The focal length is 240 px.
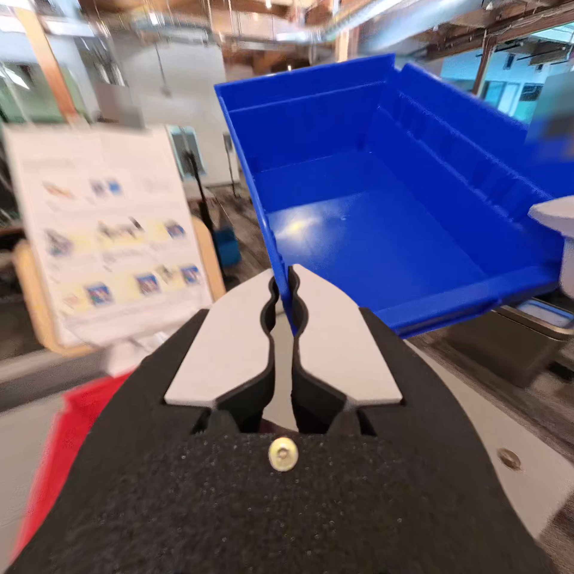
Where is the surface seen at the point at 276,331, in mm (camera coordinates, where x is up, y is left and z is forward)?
(-121, 30, 662)

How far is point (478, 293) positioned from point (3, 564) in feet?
2.024

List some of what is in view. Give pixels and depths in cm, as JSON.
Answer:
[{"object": "poster board", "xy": [102, 233], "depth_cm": 48.5}, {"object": "dark metal container", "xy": [503, 344], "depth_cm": 123.1}, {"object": "empty blue plastic bin", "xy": [388, 233], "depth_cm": 26.2}]

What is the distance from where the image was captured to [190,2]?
3.933 metres

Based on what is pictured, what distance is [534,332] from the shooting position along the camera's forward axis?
109.9 cm

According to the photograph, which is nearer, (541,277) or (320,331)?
(320,331)

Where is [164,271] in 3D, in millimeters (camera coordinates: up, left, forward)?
(35, 264, 520)

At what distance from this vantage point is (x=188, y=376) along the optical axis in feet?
0.226

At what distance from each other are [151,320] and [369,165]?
49.3 centimetres

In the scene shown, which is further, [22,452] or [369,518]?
[22,452]

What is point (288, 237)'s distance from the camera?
10.50 inches

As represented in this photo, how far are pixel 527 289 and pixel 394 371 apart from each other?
0.154 meters

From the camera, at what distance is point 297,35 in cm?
448.6

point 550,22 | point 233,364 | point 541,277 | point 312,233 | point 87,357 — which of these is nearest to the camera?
point 233,364

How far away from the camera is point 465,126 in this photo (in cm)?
21.9

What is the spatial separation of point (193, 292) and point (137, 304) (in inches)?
4.35

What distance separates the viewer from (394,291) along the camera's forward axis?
0.225 metres

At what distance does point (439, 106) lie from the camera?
237 millimetres
